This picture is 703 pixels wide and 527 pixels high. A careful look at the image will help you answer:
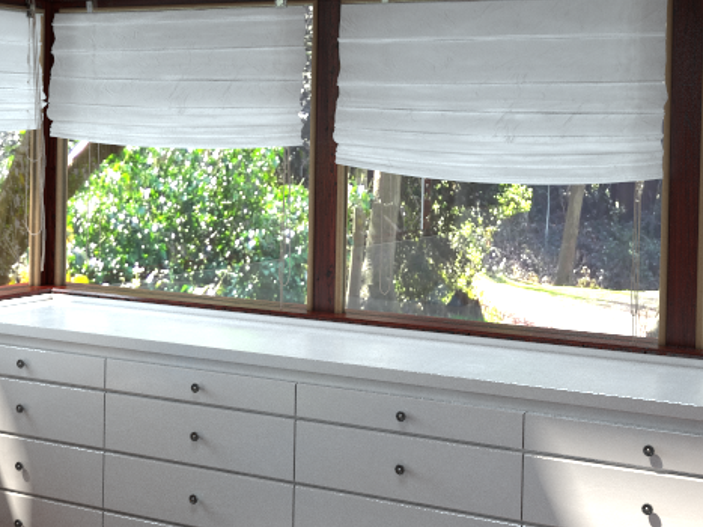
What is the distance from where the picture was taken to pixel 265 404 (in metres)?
4.35

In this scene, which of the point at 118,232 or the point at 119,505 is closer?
the point at 119,505

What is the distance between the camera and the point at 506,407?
3967 millimetres

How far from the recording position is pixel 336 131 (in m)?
4.83

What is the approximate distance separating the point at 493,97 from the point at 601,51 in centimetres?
42

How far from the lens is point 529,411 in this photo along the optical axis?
393cm

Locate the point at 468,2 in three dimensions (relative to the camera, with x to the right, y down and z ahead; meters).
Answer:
(0.41, -0.92, 4.57)

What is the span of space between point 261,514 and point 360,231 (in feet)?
3.74

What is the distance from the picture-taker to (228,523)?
14.6 ft

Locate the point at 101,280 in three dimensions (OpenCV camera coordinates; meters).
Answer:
(-1.05, 0.07, 5.55)

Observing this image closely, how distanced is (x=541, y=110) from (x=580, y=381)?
1.00 m

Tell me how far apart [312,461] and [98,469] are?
2.89 ft

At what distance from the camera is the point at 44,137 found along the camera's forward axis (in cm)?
559

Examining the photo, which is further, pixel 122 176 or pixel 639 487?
pixel 122 176

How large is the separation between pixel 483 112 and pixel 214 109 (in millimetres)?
1138

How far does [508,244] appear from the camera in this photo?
467 centimetres

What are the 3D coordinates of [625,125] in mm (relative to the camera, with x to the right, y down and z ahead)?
(901, -456, 4317)

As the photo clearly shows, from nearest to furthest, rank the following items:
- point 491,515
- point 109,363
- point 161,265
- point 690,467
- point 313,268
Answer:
point 690,467 < point 491,515 < point 109,363 < point 313,268 < point 161,265

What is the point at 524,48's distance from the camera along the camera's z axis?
177 inches

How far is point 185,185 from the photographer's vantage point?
5.30 meters

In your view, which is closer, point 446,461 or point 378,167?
point 446,461

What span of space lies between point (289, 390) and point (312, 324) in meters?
0.66

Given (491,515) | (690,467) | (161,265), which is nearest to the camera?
(690,467)
